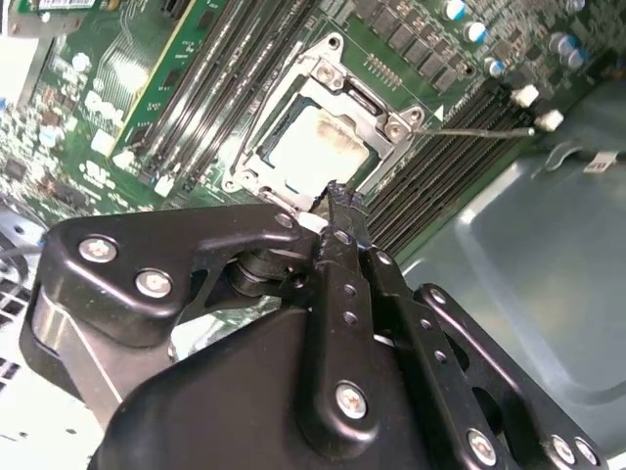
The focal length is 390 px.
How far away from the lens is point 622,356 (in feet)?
0.417

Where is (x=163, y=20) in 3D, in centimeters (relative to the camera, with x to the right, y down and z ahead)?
(-6.9, -10.0, 18.0)

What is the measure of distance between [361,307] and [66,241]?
0.060 meters

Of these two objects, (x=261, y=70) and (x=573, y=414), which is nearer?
(x=573, y=414)

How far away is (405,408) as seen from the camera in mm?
75

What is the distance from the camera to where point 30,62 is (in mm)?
179

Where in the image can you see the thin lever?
(484, 132)

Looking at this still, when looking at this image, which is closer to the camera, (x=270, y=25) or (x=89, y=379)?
(x=89, y=379)

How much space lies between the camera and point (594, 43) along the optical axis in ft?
0.611

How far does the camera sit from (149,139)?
0.205 m

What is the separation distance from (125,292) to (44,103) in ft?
0.618

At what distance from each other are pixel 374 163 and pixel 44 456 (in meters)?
0.256

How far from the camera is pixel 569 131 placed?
0.197 meters

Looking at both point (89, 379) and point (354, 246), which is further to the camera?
point (354, 246)

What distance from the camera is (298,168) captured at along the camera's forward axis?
21.1cm

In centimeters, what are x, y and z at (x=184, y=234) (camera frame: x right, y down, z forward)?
(-2.8, 0.0, 8.6)

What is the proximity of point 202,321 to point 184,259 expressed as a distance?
0.237 m

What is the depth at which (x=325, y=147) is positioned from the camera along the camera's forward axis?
20.5 cm
